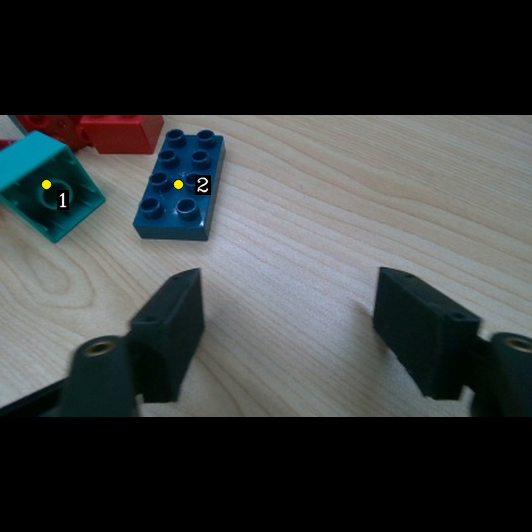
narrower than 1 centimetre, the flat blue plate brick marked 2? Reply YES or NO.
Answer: NO
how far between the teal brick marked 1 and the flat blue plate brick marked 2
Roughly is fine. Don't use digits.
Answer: five centimetres
